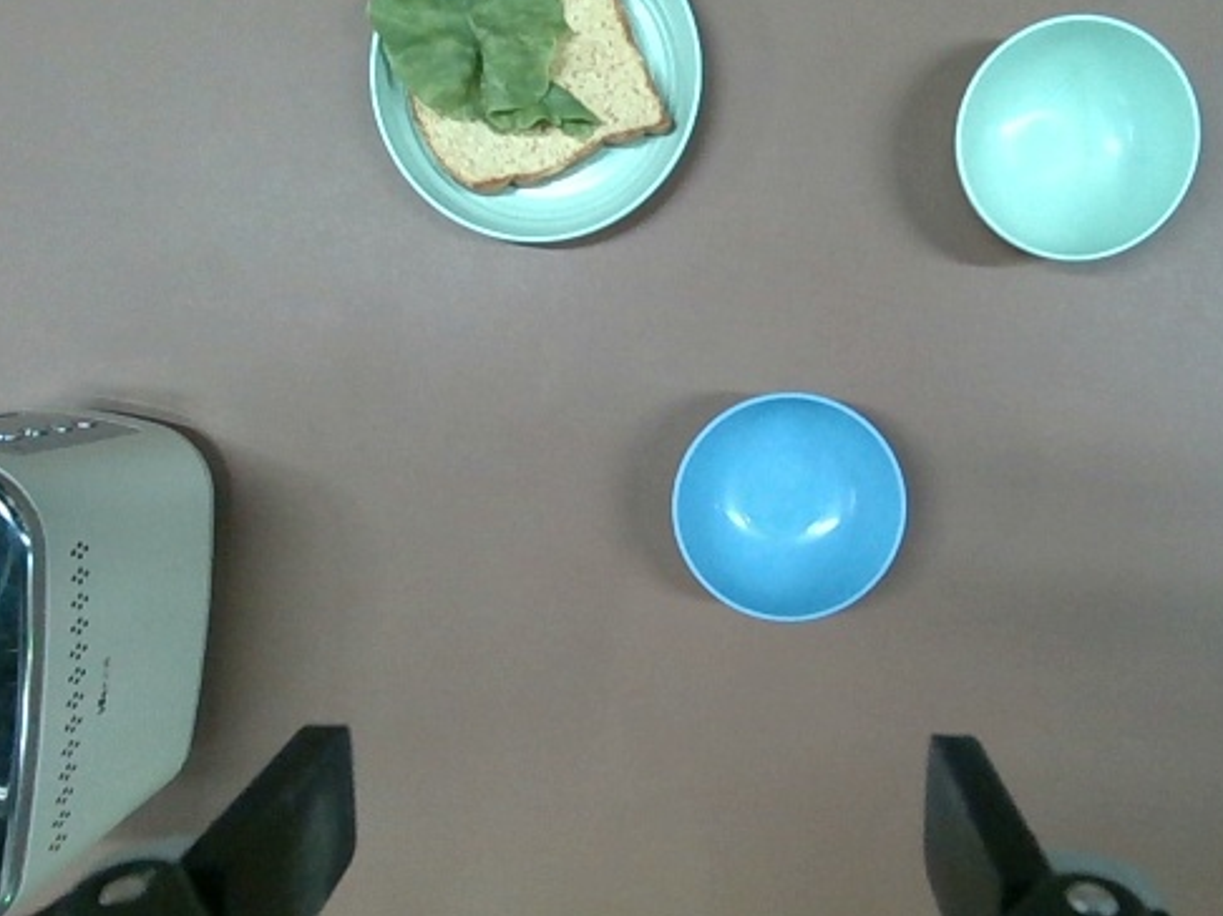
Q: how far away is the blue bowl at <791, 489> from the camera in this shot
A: It's 615 mm away.
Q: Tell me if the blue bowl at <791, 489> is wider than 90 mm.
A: Yes.
